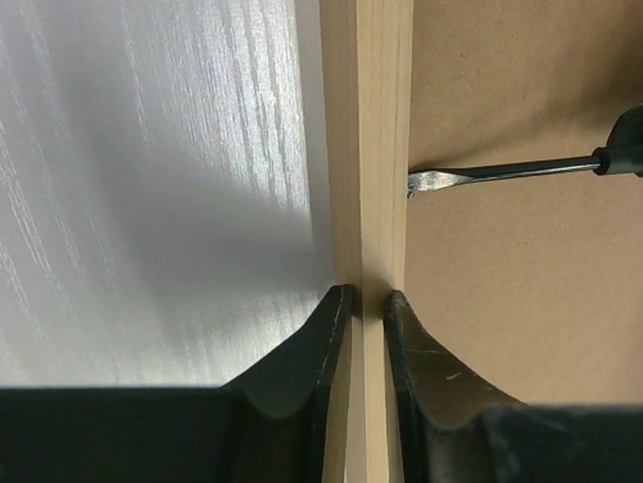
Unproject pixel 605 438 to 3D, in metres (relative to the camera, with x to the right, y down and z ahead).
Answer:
(0.018, 0.012, 0.030)

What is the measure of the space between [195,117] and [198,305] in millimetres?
47

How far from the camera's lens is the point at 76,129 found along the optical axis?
97 mm

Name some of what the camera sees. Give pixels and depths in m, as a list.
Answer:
- screwdriver (510, 168): 0.150 m
- glossy white counter (137, 251): 0.114 m

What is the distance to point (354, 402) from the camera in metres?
0.168

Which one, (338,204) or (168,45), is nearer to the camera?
(168,45)

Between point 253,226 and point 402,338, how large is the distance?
4.7 cm

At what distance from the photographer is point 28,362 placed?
0.371 feet

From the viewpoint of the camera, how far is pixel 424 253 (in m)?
0.159

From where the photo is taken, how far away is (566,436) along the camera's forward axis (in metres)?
0.030

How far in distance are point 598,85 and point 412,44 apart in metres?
0.087

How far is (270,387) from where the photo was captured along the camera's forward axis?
7.8cm

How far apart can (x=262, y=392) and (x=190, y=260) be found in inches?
2.11

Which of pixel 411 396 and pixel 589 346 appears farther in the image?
pixel 589 346

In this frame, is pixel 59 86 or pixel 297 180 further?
pixel 297 180

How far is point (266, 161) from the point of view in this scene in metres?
0.118

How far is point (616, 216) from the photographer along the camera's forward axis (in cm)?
21.5

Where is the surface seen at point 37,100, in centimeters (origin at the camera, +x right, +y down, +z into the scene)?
(-5.0, -2.5, 9.2)
